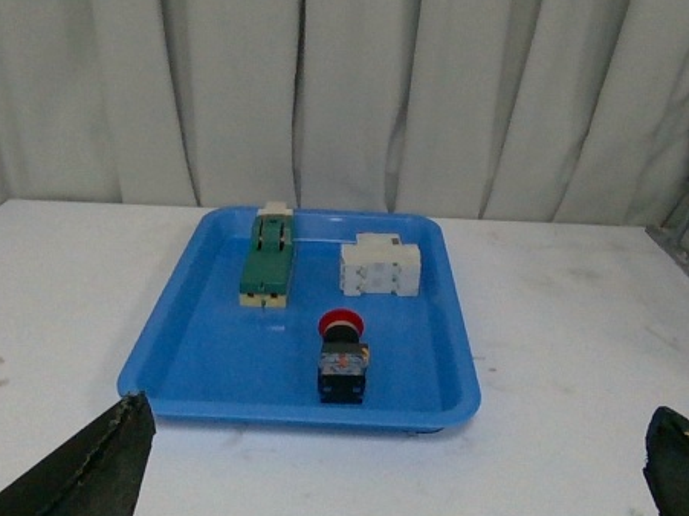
Input: Find the distance between the surface at (546, 469) and the camera. Reply in plain English.
Output: Roughly 417 mm from the viewpoint.
Input: Between the surface at (61, 150) and the surface at (402, 318), which is further from where the shot was taken? Reply in plain English.
Output: The surface at (61, 150), it's more distant.
Input: Give the depth of the surface at (323, 333) relative to the camera. Reply in plain English.
Output: Close to 502 mm.
Input: Range to the surface at (127, 237)? Reply in plain English.
Output: The depth is 680 mm.
